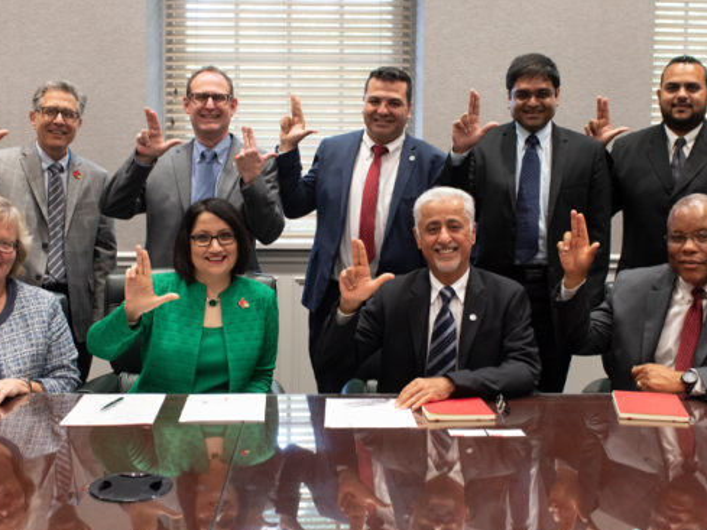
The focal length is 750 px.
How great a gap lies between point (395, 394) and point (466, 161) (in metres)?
1.10

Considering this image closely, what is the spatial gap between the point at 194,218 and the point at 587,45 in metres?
2.74

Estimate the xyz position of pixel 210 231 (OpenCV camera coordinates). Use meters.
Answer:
(-0.46, -0.11, 2.41)

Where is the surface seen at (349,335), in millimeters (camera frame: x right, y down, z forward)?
(-14, 214, 2272)

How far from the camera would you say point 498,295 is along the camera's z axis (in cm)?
233

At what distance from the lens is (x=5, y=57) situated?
13.1ft

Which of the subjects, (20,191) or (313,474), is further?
(20,191)

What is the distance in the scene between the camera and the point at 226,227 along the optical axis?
243 cm

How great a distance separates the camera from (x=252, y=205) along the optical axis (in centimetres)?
280

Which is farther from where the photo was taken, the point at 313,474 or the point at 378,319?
the point at 378,319

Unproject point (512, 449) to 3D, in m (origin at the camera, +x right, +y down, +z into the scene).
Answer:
(0.35, 0.41, 1.69)

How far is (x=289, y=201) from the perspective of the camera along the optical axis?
2983mm

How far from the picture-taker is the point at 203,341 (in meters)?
2.38

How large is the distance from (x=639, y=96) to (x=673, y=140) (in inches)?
51.8

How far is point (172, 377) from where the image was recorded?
2339 millimetres

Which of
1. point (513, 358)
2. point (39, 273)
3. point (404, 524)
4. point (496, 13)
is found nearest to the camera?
point (404, 524)

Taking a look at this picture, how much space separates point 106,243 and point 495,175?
1647 mm

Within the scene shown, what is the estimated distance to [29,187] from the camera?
3.03m

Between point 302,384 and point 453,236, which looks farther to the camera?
point 302,384

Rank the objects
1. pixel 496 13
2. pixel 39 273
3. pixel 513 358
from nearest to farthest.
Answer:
pixel 513 358 < pixel 39 273 < pixel 496 13

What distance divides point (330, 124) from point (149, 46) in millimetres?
1121

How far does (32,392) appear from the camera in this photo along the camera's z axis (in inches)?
83.4

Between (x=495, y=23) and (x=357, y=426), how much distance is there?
298cm
